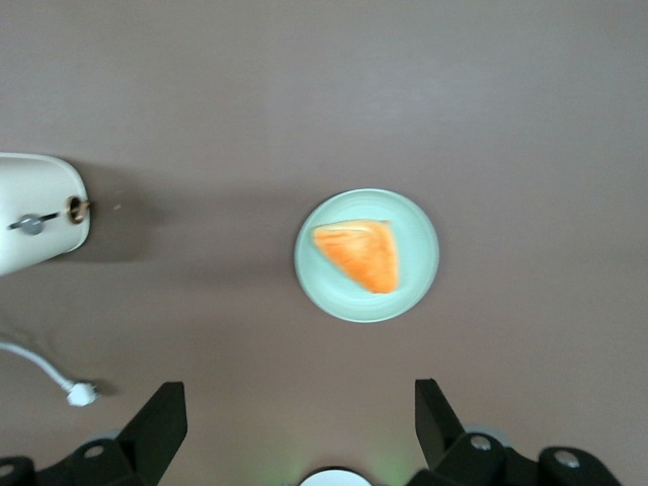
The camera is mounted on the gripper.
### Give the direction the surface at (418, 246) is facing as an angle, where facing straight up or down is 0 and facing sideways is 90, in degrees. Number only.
5

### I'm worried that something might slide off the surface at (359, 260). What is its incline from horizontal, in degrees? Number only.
5

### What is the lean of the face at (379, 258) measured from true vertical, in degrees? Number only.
64

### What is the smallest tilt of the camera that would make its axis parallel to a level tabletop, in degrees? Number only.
76

